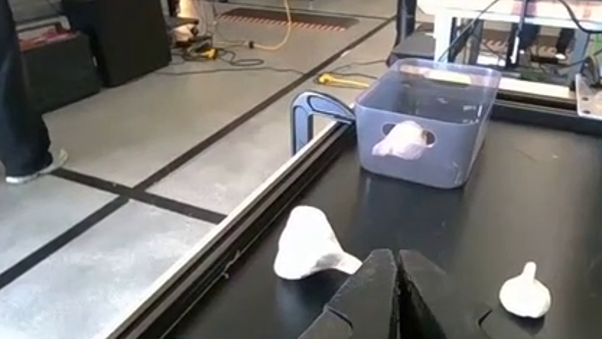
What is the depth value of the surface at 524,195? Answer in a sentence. The distance from the camera to the surface at 524,195 comes out to 0.47 m.
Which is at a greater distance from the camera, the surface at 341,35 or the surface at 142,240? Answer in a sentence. Between the surface at 341,35 and the surface at 142,240, the object deeper in the scene is the surface at 341,35.
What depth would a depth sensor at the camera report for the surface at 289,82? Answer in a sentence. The distance from the camera to the surface at 289,82 comes out to 3.33 m.
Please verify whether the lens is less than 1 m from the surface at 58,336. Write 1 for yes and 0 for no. 0
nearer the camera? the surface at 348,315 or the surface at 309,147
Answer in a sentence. Of the surface at 348,315 and the surface at 309,147, the one in front from the camera's view is the surface at 348,315.
